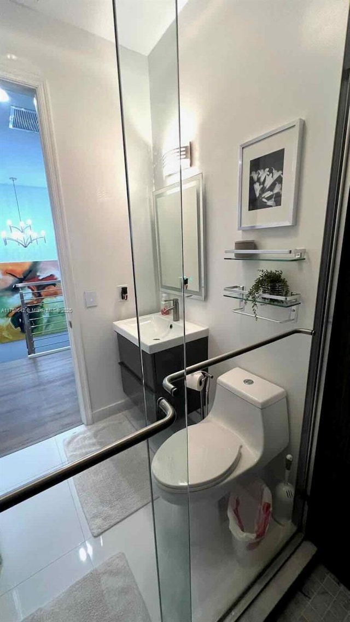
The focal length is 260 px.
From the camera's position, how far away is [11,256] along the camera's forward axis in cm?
354

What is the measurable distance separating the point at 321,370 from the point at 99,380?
1672mm

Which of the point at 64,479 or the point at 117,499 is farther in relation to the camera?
the point at 117,499

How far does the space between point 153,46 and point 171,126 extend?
1.81 feet

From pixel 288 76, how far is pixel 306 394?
4.63 feet

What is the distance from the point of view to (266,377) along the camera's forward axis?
1.42 m

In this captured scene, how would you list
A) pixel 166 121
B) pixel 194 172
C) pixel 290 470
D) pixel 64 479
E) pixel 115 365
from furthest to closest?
1. pixel 115 365
2. pixel 194 172
3. pixel 290 470
4. pixel 166 121
5. pixel 64 479

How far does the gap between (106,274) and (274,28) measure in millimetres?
1635

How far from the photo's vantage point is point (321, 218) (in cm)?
106

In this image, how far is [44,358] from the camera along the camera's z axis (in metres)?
3.56

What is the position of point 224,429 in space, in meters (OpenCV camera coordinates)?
(0.27, 0.64, 1.39)

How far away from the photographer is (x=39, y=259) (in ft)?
12.3

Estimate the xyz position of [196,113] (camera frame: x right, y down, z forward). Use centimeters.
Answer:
(13, -123, 159)

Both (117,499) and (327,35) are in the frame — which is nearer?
(327,35)

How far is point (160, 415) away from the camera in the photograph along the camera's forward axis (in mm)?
1126

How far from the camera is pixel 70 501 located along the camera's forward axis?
156cm

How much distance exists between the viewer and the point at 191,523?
135 cm

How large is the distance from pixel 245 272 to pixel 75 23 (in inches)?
72.6

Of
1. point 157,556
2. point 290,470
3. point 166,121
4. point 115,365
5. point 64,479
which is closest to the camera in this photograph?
point 64,479

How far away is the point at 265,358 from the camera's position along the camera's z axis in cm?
141

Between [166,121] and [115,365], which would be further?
[115,365]

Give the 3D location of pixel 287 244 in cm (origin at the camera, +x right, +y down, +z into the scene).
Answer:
(54, -32, 122)

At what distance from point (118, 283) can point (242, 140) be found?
1306 mm
